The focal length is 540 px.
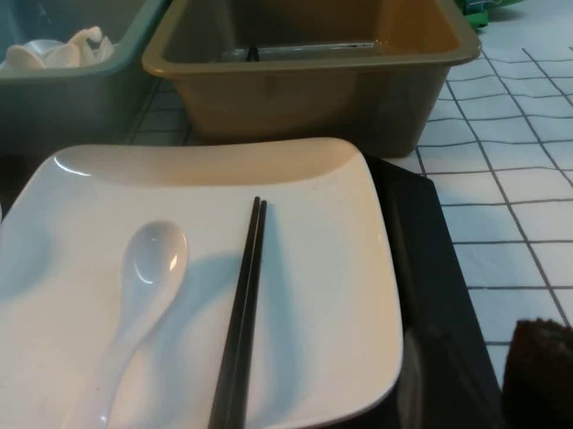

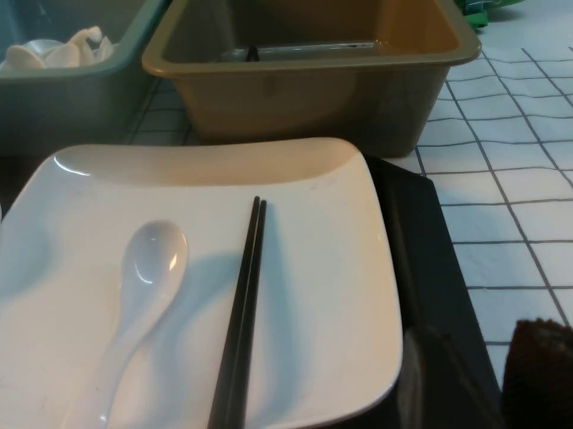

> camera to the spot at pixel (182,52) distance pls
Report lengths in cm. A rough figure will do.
about 43 cm
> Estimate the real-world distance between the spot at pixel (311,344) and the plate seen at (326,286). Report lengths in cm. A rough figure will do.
about 4 cm
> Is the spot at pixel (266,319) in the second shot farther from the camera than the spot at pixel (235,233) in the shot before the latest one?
no
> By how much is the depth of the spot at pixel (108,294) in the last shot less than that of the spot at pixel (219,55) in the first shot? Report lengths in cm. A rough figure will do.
26 cm
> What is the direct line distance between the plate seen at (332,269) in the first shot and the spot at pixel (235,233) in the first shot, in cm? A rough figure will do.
about 7 cm
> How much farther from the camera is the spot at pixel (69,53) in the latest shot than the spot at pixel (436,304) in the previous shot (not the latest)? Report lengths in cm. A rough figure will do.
25 cm
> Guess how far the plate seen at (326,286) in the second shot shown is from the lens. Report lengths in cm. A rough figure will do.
about 31 cm
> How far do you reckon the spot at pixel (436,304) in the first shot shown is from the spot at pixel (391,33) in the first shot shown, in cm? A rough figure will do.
about 38 cm
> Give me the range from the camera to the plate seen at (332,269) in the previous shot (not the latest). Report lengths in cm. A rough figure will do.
about 32 cm
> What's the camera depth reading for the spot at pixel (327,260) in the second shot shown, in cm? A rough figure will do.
about 33 cm
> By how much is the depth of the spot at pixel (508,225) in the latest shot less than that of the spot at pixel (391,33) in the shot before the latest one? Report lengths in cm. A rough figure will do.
22 cm
